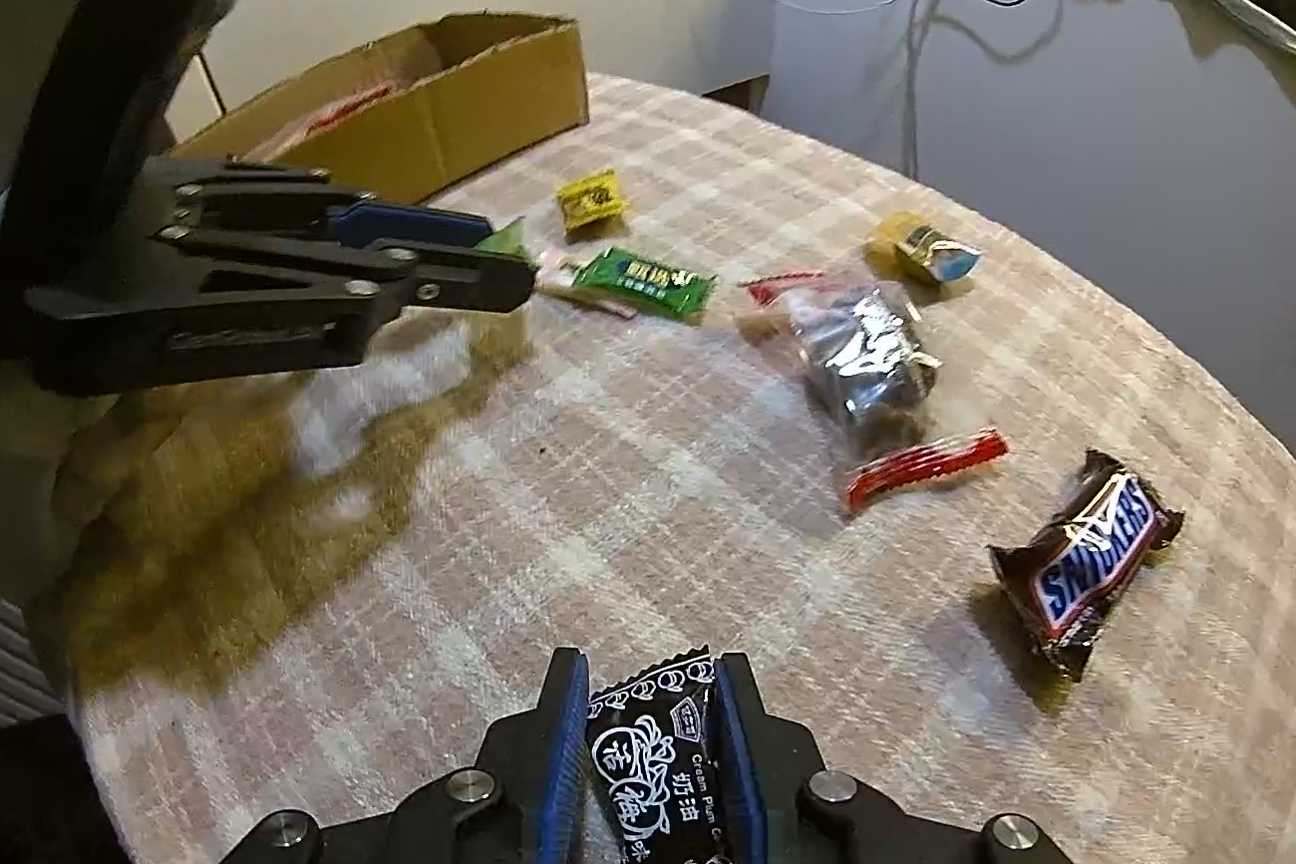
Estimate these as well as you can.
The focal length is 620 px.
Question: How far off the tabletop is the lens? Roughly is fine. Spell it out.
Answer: one hundred thirty-eight millimetres

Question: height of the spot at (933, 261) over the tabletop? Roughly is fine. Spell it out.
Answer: fifteen millimetres

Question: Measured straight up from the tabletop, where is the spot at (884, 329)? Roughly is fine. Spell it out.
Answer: twenty-eight millimetres

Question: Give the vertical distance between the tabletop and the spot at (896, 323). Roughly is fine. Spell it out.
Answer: twenty-eight millimetres

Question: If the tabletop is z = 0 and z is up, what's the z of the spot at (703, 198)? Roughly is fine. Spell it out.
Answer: zero millimetres

